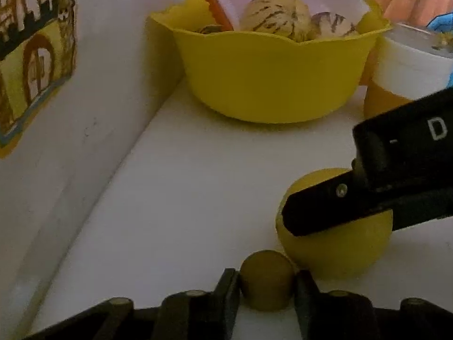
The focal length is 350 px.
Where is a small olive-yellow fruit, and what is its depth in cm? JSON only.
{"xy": [267, 279], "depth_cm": 14.7}
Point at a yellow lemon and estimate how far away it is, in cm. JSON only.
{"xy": [334, 250], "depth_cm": 15.2}
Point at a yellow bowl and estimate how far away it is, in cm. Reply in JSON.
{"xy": [273, 75], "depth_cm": 24.0}
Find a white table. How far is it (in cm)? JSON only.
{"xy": [188, 189], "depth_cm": 22.5}
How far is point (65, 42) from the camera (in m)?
0.134
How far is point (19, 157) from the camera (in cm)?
11.1
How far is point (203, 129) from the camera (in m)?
0.288
